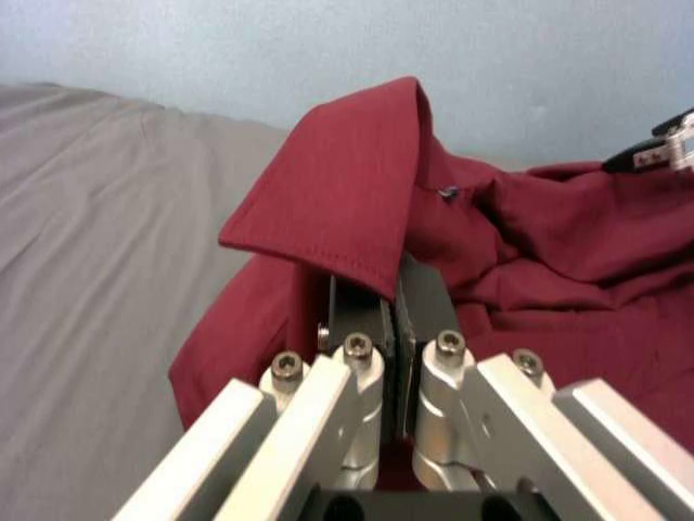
- The spot at (416, 321) — depth? I need it in centimeters. Digits only.
= 10.1
- What distance separates the red shirt @ (358, 185) from the camera? I need it in centimeters. Digits only.
= 12.0
